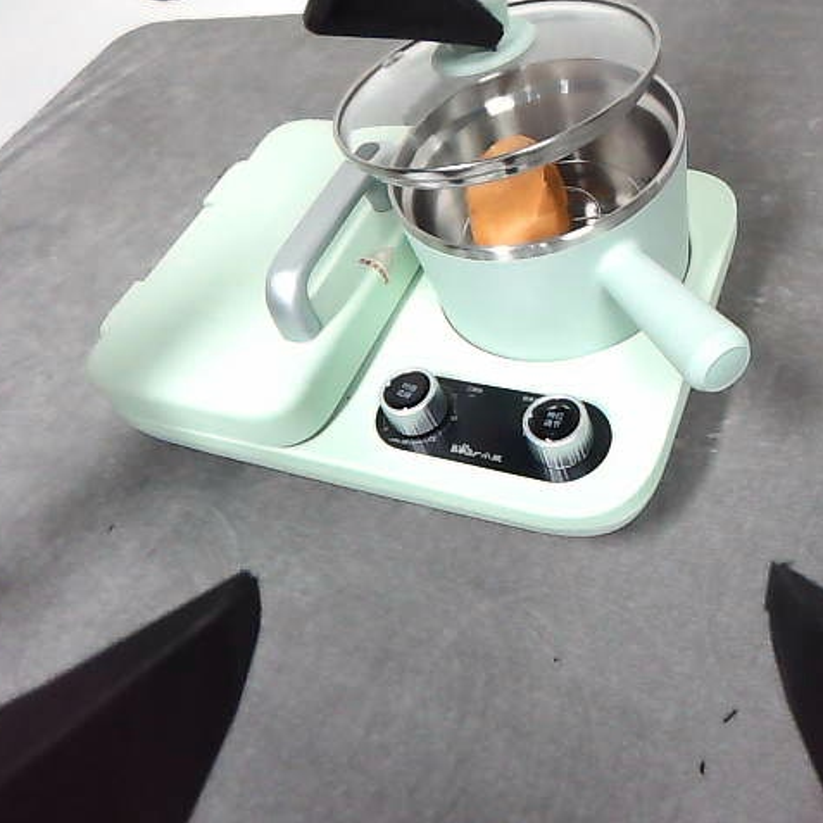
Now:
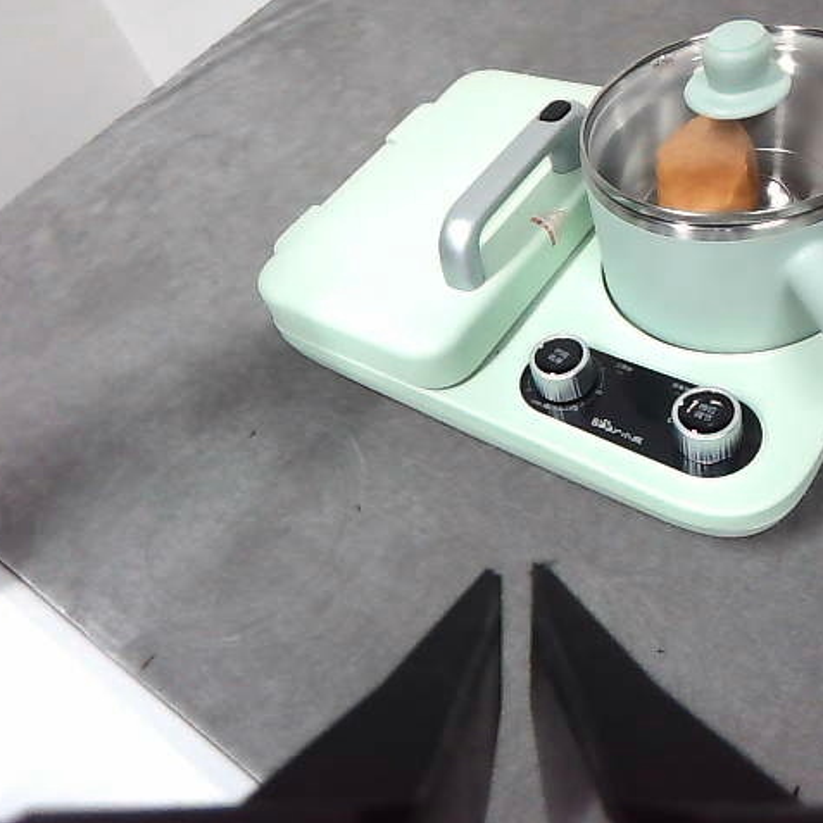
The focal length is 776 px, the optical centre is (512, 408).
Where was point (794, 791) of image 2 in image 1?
[700, 766]
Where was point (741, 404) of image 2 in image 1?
[586, 405]
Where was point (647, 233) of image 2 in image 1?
[468, 261]
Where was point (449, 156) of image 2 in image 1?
[269, 210]
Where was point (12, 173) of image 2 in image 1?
out of view
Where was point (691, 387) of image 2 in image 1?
[537, 398]
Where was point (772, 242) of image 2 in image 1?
[581, 250]
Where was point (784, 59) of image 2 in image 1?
[561, 78]
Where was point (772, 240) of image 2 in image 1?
[581, 248]
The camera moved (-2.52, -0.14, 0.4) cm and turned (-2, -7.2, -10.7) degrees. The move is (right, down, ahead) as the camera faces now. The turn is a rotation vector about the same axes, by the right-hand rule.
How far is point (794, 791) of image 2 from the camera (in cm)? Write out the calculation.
In image 1: (700, 766)
Lens distortion: small
With the camera's turn undone = (700, 766) rotated by (2, 7.2, 10.7) degrees = (733, 783)
Disparity in x = 733 − 794 = -61 px
Pixels from centre = 733 − 512 = 221 px
Depth = (focal length × move right − pixels from centre × move ahead) / disparity = (776 × (-2.52) − 221 × 0.4) / (-61) = (-1955.52 − 88.4) / (-61) = -2043.92 / (-61) = 33.5 cm
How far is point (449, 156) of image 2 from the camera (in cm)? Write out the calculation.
In image 1: (269, 210)
Lens distortion: small
With the camera's turn undone = (269, 210) rotated by (2, 7.2, 10.7) degrees = (412, 155)
Disparity in x = 412 − 449 = -37 px
Pixels from centre = 412 − 512 = -100 px
Depth = (focal length × move right − pixels from centre × move ahead) / disparity = (776 × (-2.52) − (-100) × 0.4) / (-37) = (-1955.52 − (-40)) / (-37) = -1915.52 / (-37) = 51.8 cm
